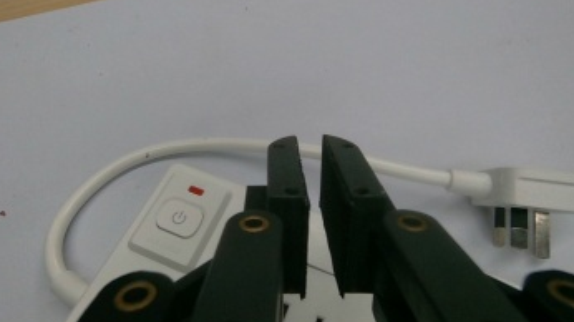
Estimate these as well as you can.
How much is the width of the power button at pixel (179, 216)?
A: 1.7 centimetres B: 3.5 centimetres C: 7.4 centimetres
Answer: A
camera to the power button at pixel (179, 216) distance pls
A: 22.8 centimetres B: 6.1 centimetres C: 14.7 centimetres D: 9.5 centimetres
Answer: C
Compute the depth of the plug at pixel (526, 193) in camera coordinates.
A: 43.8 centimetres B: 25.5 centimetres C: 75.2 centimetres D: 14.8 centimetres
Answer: D
